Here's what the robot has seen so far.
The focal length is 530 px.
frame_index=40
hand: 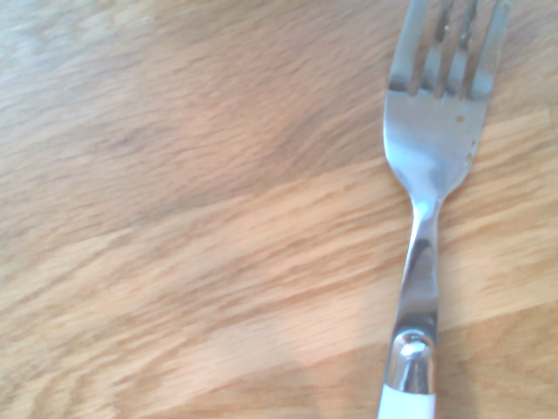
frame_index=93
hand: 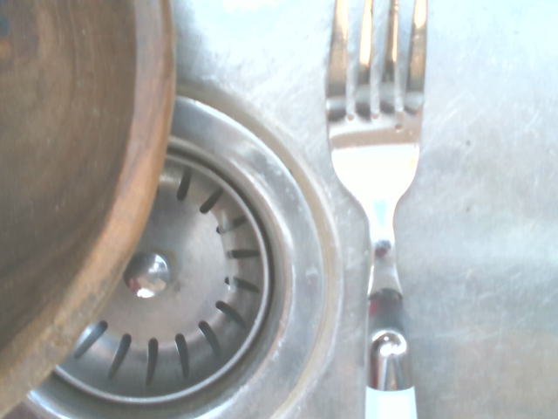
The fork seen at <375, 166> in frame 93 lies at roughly 15 centimeters from the camera.
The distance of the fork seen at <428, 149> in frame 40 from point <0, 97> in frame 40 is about 13 centimeters.
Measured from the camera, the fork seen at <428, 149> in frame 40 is 16 centimeters away.
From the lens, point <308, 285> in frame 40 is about 17 centimeters away.
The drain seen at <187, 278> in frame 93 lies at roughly 17 centimeters from the camera.
